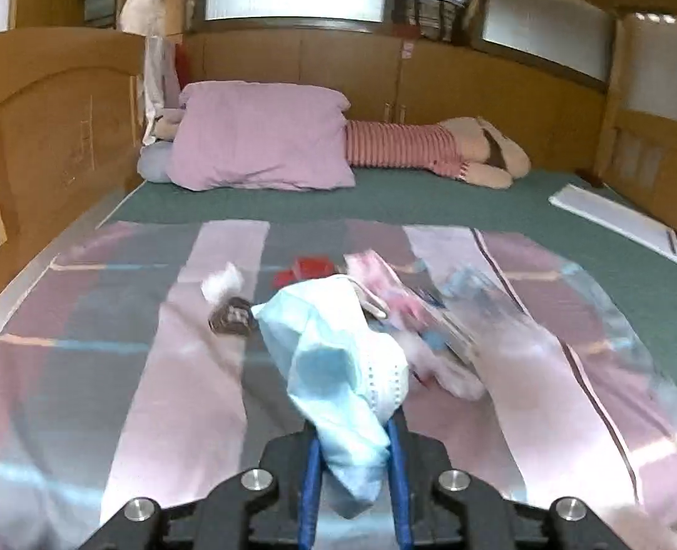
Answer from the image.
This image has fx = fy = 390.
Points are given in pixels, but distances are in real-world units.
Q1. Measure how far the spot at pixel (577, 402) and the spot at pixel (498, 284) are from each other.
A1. 10.7 inches

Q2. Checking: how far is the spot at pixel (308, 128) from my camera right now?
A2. 40.5 inches

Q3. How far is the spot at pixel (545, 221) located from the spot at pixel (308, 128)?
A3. 27.6 inches

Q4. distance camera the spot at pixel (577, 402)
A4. 15.2 inches

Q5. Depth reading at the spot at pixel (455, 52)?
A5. 52.3 inches

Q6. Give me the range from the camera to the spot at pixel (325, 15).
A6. 51.1 inches

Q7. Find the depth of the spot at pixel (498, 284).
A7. 24.3 inches

